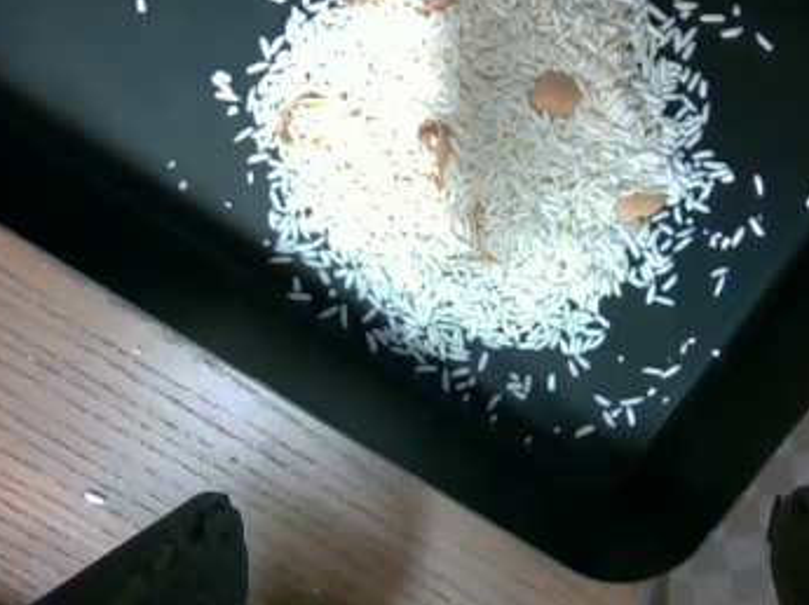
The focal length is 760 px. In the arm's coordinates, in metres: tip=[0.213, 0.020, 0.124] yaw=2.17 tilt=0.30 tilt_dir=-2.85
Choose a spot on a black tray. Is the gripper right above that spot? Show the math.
Black tray: pixel (62, 64)
Spot straight below the gripper: (458, 299)
Gap right in the picture ~ -0.108 m
Gap up in the picture ~ 0.065 m
Picture right, in the arm's axes = (cos(yaw), sin(yaw)) = (cos(2.17), sin(2.17)) = (-0.564, 0.826)
Picture up, in the arm's axes = (-sin(yaw), cos(yaw)) = (-0.826, -0.564)
Move = gap right * picture right + gap up * picture up = -0.108 * (-0.564, 0.826) + 0.065 * (-0.826, -0.564) = (0.007, -0.126) m
Target = tip + move = (0.213, 0.020) + (0.007, -0.126) = (0.220, -0.106) m
Distance to move = sqrt(0.007**2 + (-0.126)**2) = 0.126 m
Lined up (within 0.02 m)? 0.126 >= 0.02, so no
